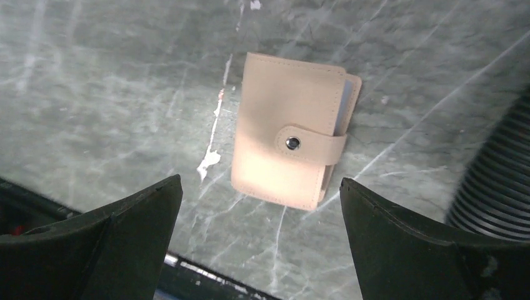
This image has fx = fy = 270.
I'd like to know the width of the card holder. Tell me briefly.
Probably around 78 millimetres.
